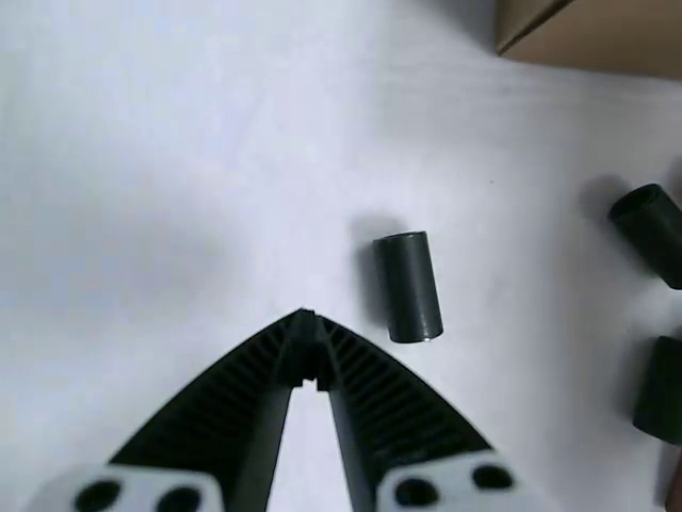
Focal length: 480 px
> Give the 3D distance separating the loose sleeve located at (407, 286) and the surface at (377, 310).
roughly 2.0 centimeters
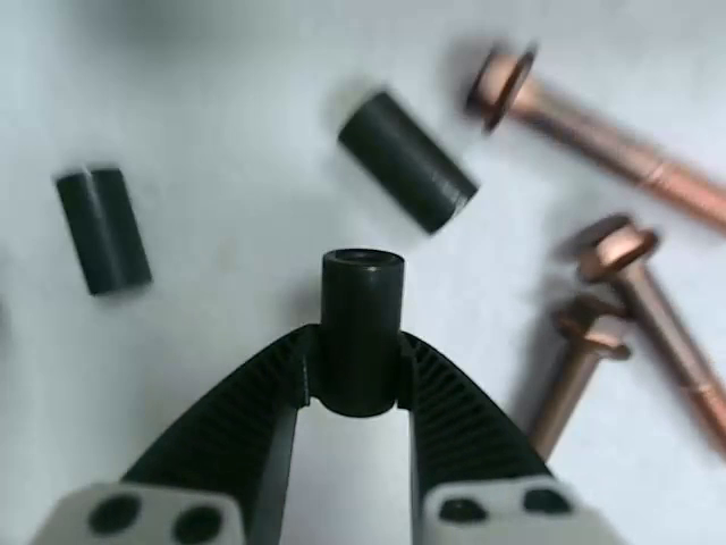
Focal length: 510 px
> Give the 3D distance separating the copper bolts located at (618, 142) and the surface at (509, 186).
roughly 2.6 centimeters
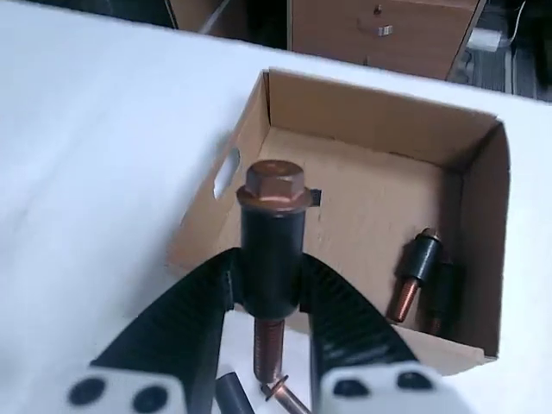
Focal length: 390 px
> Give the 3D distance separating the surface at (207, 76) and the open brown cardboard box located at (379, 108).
roughly 21.0 centimeters
